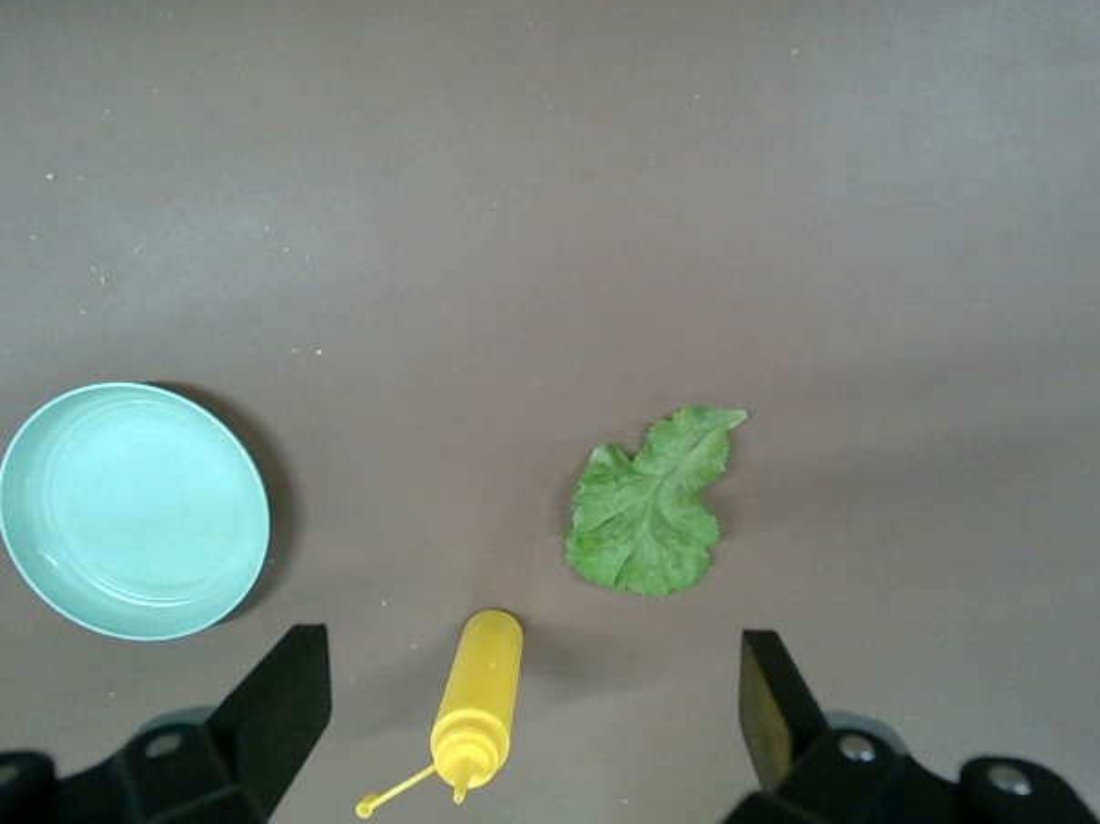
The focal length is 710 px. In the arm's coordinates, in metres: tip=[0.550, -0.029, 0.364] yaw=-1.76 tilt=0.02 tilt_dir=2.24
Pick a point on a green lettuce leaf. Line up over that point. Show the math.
Green lettuce leaf: at (643, 536)
Spot straight below the gripper: (574, 405)
Error right in the picture ≈ 0.050 m
Error up in the picture ≈ -0.100 m
Picture right, in the arm's axes = (cos(yaw), sin(yaw)) = (cos(-1.76), sin(-1.76)) = (-0.188, -0.982)
Picture up, in the arm's axes = (-sin(yaw), cos(yaw)) = (0.982, -0.188)
Move = error right * picture right + error up * picture up = 0.050 * (-0.188, -0.982) + (-0.100) * (0.982, -0.188) = (-0.108, -0.030) m
New position = tip + move = (0.550, -0.029) + (-0.108, -0.030) = (0.442, -0.059) m
Length of the move = sqrt((-0.108)^2 + (-0.030)^2) = 0.112 m
Lined up before moving (within 0.02 m)? 0.112 >= 0.02, so no
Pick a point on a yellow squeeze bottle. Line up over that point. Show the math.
Yellow squeeze bottle: at (477, 713)
Spot straight below the gripper: (574, 405)
Error right in the picture ≈ -0.059 m
Error up in the picture ≈ -0.167 m
Picture right, in the arm's axes = (cos(yaw), sin(yaw)) = (cos(-1.76), sin(-1.76)) = (-0.188, -0.982)
Picture up, in the arm's axes = (-sin(yaw), cos(yaw)) = (0.982, -0.188)
Move = error right * picture right + error up * picture up = -0.059 * (-0.188, -0.982) + (-0.167) * (0.982, -0.188) = (-0.153, 0.089) m
New position = tip + move = (0.550, -0.029) + (-0.153, 0.089) = (0.397, 0.060) m
Length of the move = sqrt((-0.153)^2 + 0.089^2) = 0.177 m
Lined up before moving (within 0.02 m)? 0.177 >= 0.02, so no
